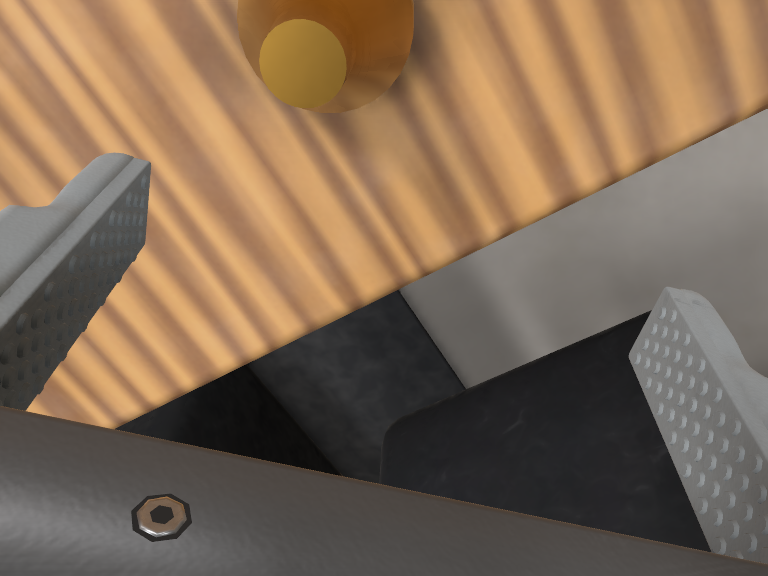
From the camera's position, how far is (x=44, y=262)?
105mm

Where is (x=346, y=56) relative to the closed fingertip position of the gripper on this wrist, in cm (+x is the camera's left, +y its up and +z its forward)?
(2.0, 9.0, 13.6)

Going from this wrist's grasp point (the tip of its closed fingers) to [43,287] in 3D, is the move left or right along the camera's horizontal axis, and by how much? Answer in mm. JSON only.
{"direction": "left", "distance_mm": 54}

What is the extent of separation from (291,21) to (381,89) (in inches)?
3.67

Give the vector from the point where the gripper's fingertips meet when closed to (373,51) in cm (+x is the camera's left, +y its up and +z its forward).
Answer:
(0.9, 10.5, 17.5)

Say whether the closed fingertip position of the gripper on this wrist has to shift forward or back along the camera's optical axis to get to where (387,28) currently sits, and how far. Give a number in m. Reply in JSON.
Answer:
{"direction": "forward", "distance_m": 0.181}

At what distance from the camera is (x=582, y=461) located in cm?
72.6

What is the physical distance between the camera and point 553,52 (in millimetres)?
388

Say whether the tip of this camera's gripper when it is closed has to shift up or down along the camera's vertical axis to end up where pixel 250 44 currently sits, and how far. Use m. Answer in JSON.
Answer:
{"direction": "up", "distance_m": 0.114}

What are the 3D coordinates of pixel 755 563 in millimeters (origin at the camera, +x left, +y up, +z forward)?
(-37, -27, 70)

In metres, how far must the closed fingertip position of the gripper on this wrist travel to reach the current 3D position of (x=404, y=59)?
0.24

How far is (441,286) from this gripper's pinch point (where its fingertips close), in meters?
1.31

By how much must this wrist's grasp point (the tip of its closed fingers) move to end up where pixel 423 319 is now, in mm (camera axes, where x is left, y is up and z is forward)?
(-80, -72, 1350)

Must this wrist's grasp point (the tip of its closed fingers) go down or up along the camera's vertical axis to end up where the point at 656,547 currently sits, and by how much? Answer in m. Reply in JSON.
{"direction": "down", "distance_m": 0.030}

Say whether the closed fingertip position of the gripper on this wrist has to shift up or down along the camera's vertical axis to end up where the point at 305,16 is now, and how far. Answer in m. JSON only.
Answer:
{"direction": "up", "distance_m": 0.104}

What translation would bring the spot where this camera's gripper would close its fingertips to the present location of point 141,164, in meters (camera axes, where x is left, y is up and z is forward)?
(0.053, 0.019, -0.013)

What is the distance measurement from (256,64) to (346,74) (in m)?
0.08

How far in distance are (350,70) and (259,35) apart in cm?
5.2

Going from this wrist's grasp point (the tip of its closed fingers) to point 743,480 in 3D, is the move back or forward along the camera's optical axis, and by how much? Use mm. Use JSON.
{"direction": "back", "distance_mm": 42}

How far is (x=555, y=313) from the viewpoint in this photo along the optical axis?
1.48m
